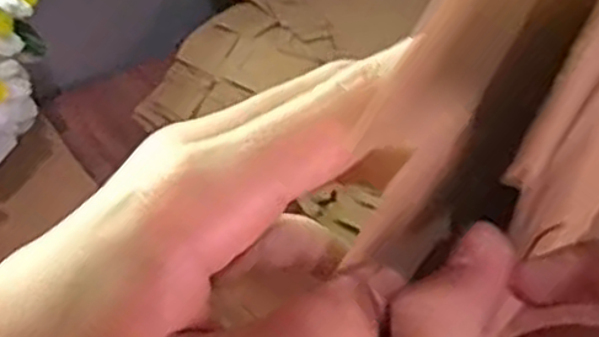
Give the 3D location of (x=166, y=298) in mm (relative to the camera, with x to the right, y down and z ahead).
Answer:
(-27, 26, 171)

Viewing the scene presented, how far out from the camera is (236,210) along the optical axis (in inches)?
6.69

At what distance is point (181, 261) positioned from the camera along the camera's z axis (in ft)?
0.56

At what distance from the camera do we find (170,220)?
169 millimetres

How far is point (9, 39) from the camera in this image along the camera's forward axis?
404mm

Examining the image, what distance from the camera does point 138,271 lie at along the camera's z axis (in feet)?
0.56

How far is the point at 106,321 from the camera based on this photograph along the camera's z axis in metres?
0.17

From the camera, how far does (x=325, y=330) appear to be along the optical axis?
0.587 feet

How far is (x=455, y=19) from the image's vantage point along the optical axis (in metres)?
0.15

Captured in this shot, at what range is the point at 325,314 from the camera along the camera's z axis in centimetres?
18.0
